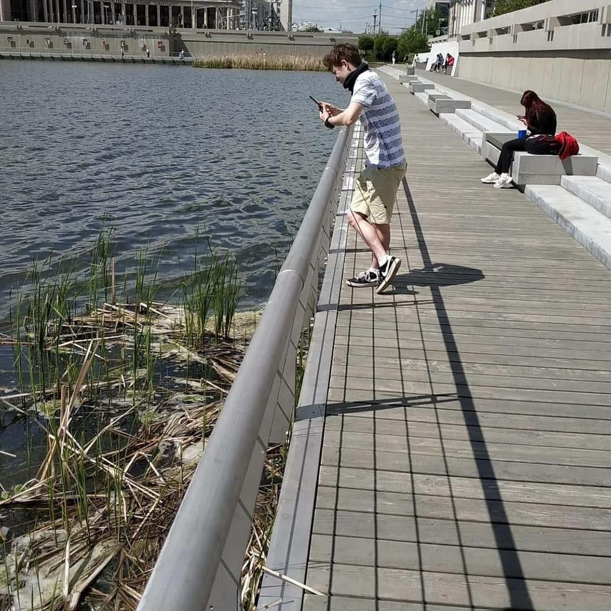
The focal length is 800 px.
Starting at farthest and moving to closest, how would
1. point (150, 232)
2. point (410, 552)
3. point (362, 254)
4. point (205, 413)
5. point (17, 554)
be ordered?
point (150, 232) → point (362, 254) → point (205, 413) → point (17, 554) → point (410, 552)

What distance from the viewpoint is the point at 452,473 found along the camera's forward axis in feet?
11.6

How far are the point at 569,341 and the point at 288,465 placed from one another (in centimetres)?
249

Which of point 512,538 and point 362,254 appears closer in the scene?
point 512,538

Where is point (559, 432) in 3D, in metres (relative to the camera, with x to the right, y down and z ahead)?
(1.26, 0.63, 3.94)

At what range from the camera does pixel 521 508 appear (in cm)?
329

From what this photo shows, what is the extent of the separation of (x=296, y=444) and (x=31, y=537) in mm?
1735

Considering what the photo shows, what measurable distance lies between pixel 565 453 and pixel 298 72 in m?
79.1

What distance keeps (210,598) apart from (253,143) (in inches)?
872

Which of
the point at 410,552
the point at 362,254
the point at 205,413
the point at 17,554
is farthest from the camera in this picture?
the point at 362,254

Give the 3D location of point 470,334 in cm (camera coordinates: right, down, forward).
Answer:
(110, 19, 530)

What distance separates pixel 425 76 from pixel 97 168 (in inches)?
1367

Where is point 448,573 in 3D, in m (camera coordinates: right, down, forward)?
(0.52, 0.97, 2.87)

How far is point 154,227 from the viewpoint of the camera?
502 inches

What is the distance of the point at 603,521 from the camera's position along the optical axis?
3.20 meters

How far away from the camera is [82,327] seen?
7570 mm

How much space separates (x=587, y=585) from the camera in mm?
2809

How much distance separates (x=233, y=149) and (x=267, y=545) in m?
19.2

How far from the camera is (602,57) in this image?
20.4 m

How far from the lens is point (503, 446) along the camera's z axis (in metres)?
3.81

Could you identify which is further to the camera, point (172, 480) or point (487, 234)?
point (487, 234)

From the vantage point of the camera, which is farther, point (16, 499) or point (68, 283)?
point (68, 283)

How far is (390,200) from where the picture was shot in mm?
6016
